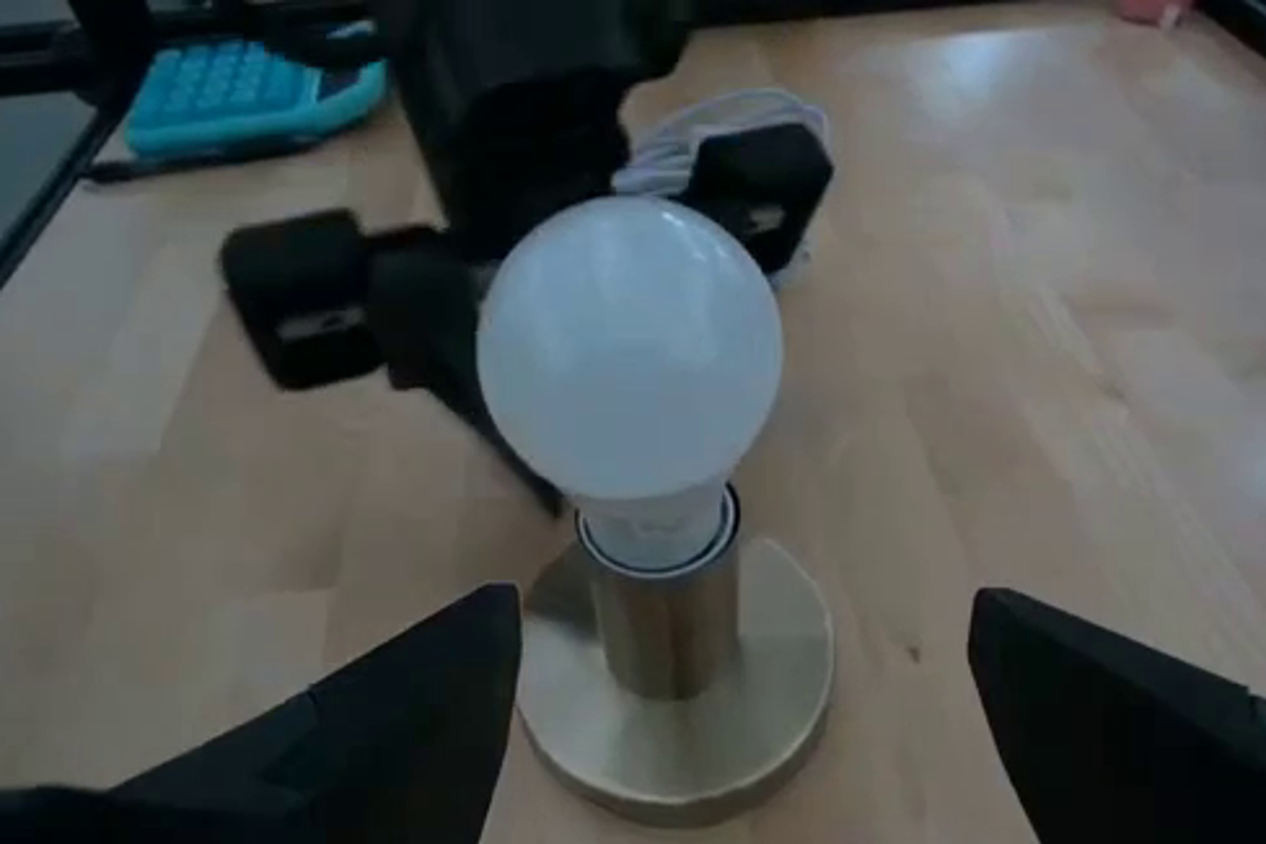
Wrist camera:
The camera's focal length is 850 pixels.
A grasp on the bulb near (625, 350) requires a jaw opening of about 0.054 metres.
